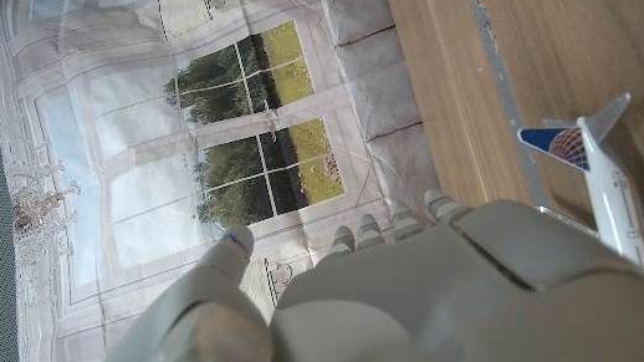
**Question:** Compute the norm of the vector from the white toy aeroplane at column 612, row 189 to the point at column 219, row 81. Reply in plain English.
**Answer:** 57.7 centimetres or so.

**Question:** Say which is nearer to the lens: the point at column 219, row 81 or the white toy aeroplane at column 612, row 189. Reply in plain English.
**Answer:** The white toy aeroplane at column 612, row 189.

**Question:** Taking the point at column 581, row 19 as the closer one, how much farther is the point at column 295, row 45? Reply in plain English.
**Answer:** Approximately 40.1 centimetres.

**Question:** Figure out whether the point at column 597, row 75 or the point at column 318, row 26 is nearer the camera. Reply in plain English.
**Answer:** The point at column 597, row 75 is closest.

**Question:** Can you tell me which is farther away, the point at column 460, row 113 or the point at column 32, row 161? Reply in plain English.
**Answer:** The more distant is the point at column 32, row 161.

